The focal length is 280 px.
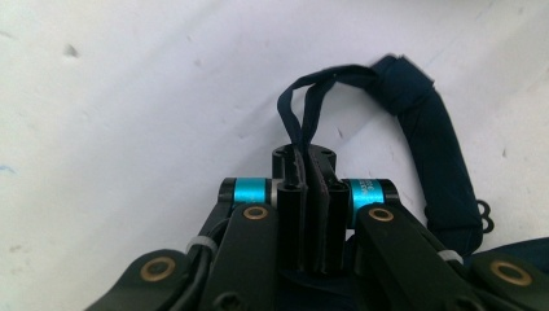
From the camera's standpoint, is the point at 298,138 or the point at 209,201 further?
the point at 209,201

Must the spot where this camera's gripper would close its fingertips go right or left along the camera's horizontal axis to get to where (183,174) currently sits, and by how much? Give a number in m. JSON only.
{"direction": "left", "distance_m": 0.049}

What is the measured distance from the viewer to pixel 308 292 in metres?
0.084

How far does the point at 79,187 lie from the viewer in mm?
122

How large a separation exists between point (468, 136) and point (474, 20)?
0.054m

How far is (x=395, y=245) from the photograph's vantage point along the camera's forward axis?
60mm

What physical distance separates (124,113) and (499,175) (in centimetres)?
16.6

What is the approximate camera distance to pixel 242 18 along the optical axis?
12.8cm

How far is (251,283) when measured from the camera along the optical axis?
50mm

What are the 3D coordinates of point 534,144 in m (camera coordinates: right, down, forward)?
(0.113, -0.005, 0.121)

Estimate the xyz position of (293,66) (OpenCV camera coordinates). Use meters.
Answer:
(0.008, -0.040, 0.126)

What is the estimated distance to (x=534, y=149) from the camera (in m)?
0.121

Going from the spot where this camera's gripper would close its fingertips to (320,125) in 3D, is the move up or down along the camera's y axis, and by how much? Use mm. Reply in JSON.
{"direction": "up", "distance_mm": 21}

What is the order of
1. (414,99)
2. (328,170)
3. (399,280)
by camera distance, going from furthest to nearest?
(414,99) > (328,170) > (399,280)

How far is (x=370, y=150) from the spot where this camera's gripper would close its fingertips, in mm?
35

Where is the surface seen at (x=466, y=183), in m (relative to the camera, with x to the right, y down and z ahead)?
(0.077, 0.011, 0.112)

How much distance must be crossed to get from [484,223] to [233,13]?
144mm

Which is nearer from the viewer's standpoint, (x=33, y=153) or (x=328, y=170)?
(x=328, y=170)

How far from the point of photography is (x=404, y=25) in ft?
0.417

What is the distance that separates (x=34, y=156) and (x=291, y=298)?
0.126m

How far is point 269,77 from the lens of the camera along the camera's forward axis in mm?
126

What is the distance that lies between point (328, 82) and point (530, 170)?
98mm

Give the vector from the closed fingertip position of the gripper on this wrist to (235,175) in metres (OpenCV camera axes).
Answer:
(-0.027, 0.001, 0.008)

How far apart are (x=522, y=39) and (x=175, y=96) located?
0.158 m

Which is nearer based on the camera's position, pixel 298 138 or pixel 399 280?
pixel 399 280

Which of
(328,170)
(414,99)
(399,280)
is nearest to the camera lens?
(399,280)

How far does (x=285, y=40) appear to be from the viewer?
5.00 inches
